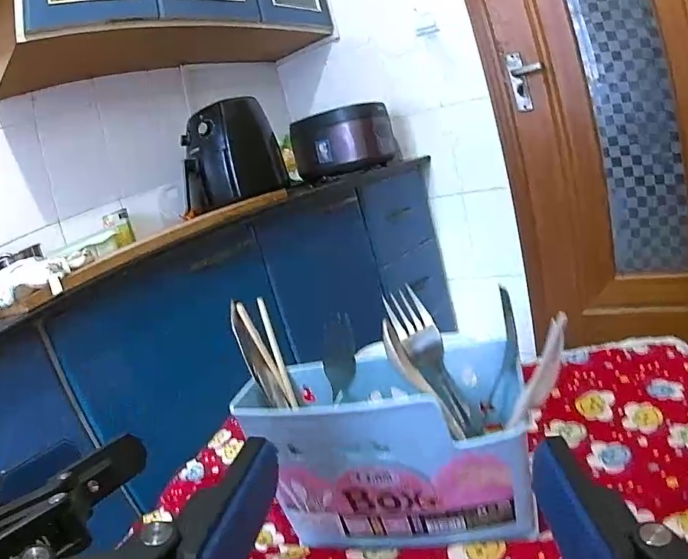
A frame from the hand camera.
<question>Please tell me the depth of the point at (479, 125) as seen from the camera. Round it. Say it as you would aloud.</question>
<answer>One hundred thirty-four centimetres.</answer>
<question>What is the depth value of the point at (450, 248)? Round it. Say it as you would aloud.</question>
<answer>One hundred fifty-five centimetres.</answer>
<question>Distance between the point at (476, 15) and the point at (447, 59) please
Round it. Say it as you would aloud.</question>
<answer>Eighteen centimetres.</answer>
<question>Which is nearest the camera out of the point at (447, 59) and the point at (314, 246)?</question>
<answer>The point at (314, 246).</answer>
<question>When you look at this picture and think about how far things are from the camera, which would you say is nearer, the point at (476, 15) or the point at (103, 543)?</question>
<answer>The point at (103, 543).</answer>
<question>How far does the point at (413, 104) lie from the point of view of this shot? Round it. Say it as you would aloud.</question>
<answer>One hundred forty-four centimetres.</answer>
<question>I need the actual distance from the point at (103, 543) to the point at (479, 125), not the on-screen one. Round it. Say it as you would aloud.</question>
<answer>One hundred forty-five centimetres.</answer>
